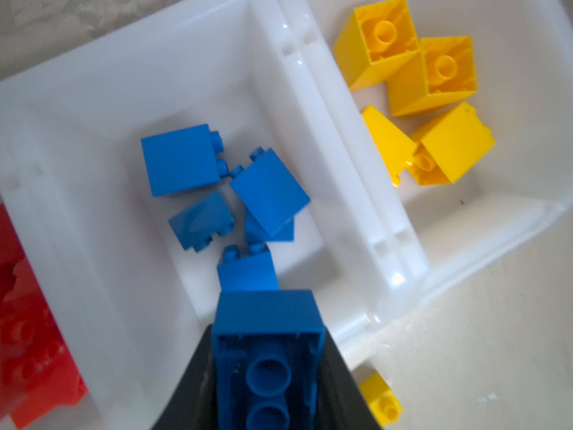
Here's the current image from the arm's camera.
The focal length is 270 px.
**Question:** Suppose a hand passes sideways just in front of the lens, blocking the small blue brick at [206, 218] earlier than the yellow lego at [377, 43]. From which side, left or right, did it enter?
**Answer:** left

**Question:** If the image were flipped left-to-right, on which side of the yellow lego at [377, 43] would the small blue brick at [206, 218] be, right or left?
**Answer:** right

